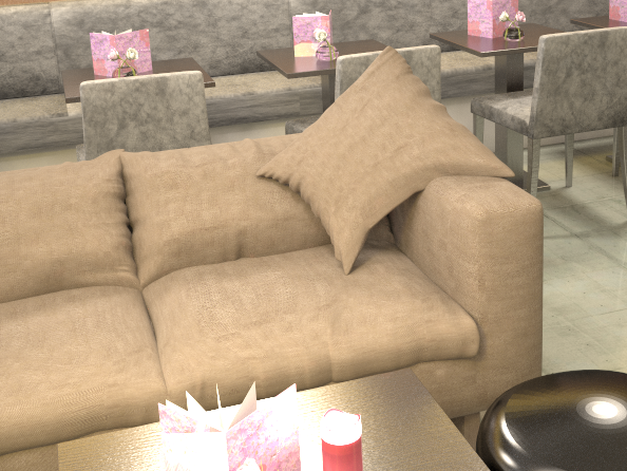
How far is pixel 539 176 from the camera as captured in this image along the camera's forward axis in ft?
13.5

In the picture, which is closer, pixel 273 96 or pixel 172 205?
pixel 172 205

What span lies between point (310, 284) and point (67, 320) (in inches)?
21.9

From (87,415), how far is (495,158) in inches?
42.1

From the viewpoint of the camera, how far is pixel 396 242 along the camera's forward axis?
8.22 feet

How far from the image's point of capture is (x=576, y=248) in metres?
3.35

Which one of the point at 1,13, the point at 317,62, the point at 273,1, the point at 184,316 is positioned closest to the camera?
the point at 184,316

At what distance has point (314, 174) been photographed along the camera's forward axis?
229cm

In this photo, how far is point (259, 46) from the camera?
4260mm

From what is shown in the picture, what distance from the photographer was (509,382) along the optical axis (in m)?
2.18

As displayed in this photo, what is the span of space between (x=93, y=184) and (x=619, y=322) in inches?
62.6

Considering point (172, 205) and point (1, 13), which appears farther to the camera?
point (1, 13)

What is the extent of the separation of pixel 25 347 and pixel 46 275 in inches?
10.2

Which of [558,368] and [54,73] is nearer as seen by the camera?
[558,368]

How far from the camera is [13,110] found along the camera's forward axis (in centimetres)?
384

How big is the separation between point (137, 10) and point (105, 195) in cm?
196

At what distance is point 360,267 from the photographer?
7.58ft

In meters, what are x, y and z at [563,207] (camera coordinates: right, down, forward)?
(1.01, -0.11, 3.74)

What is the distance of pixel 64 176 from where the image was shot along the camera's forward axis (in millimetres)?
2334

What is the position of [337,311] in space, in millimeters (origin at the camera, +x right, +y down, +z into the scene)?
(54, 166, 2116)

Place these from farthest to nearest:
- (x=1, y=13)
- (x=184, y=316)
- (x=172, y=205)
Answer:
(x=1, y=13), (x=172, y=205), (x=184, y=316)

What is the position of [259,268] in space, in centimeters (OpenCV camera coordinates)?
(-13, 8, 234)

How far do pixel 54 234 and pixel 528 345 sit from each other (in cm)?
114
